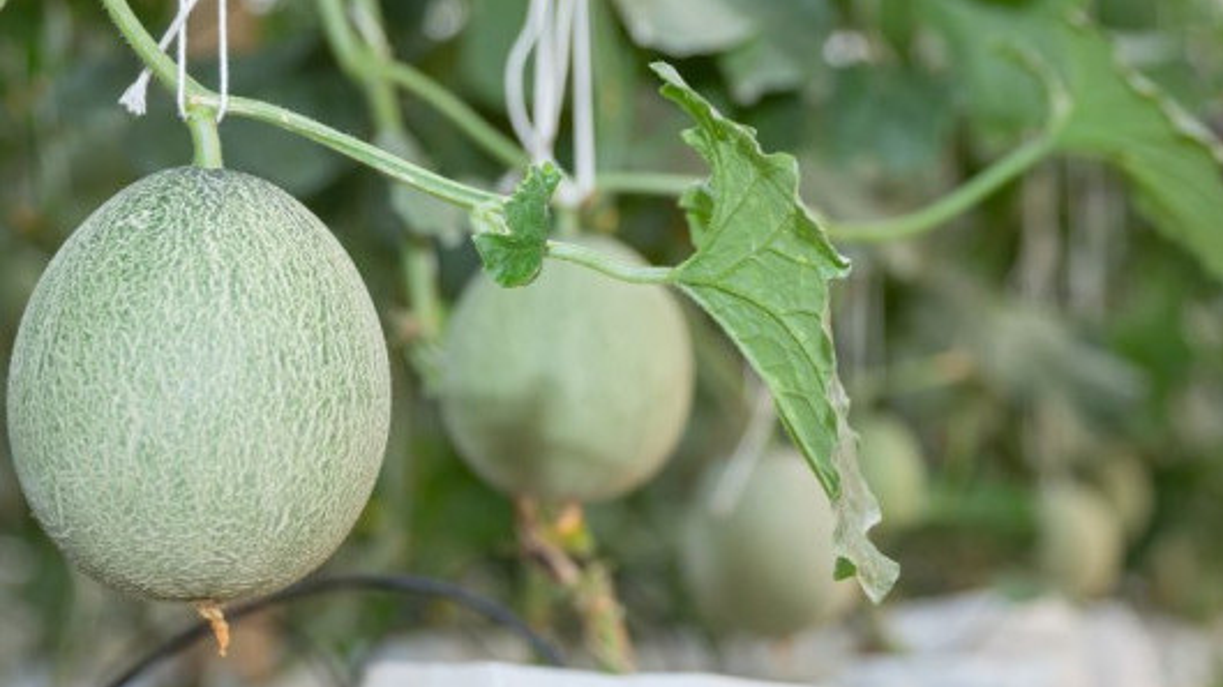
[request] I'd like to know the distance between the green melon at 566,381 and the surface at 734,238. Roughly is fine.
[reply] around 1 ft
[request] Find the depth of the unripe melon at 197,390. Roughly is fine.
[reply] around 4 ft
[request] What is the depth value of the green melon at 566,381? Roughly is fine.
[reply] around 5 ft
